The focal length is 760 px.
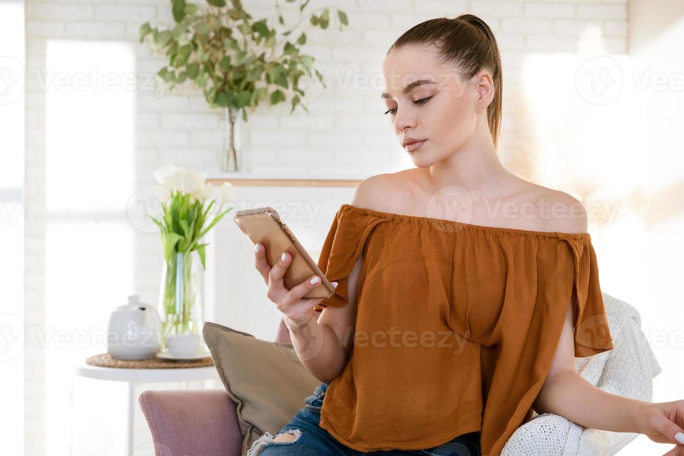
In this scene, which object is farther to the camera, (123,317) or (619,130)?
(619,130)

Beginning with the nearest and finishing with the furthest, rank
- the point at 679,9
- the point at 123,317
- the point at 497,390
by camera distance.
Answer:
the point at 497,390 < the point at 123,317 < the point at 679,9

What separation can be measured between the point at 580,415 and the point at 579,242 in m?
0.31

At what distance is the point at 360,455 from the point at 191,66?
243 centimetres

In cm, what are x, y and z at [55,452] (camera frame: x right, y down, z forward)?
(-131, 103, 348)

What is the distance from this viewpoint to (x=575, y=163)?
3628 millimetres

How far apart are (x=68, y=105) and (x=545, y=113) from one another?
230cm

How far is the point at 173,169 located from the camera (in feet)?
8.33

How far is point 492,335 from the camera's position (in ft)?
4.56

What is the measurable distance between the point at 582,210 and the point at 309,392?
763 mm

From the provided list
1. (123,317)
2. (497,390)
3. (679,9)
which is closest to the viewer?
(497,390)

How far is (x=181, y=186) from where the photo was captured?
254 centimetres

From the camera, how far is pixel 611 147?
388 cm

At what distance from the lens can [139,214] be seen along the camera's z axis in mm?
3547

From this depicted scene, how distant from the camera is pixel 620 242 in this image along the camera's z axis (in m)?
3.72

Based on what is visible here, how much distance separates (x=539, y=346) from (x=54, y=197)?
2744 millimetres

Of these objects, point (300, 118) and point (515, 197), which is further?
point (300, 118)

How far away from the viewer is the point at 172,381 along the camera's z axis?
232 centimetres

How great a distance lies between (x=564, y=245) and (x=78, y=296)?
105 inches

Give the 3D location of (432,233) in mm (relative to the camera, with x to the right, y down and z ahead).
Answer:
(172, 10, 1445)

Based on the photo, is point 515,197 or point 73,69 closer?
point 515,197

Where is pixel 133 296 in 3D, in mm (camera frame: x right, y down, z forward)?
(-685, 226, 2493)

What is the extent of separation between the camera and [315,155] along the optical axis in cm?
369
